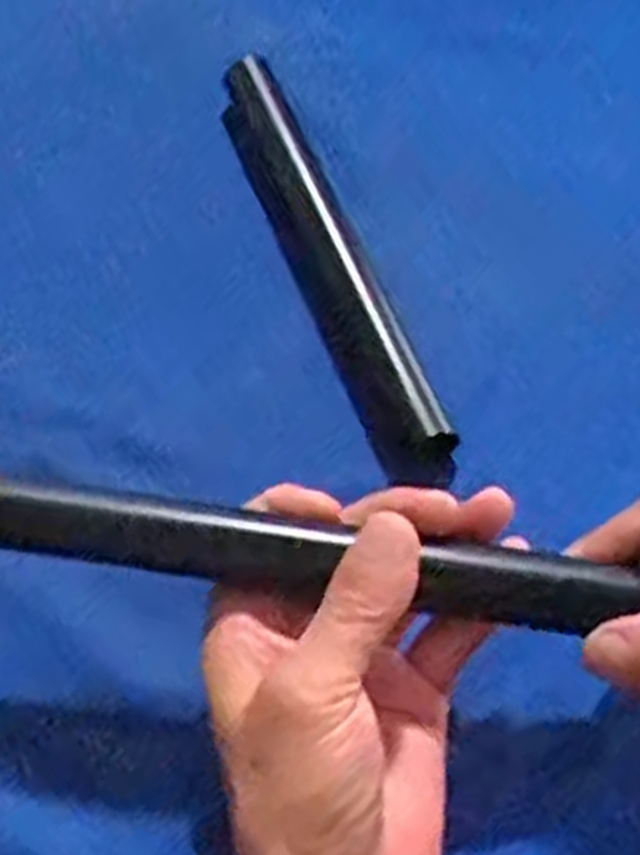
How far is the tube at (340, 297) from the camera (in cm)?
49.6
